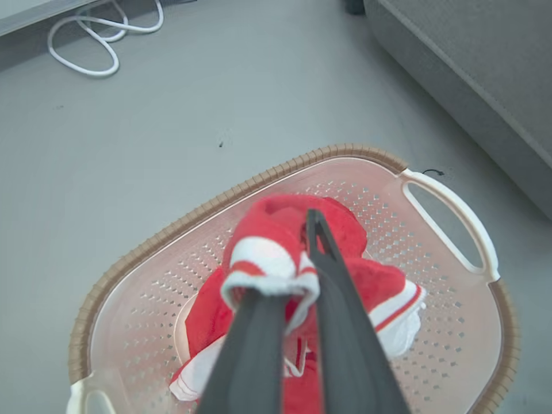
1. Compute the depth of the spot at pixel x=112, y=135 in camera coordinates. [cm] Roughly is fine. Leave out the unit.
43
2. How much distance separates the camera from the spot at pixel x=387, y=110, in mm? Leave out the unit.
451
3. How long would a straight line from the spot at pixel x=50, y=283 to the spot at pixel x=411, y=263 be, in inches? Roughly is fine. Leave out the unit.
17
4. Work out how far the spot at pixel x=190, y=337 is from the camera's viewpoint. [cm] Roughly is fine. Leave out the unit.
29
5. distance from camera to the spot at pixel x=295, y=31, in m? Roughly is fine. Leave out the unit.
0.51
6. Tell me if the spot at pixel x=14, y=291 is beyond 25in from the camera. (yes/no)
No
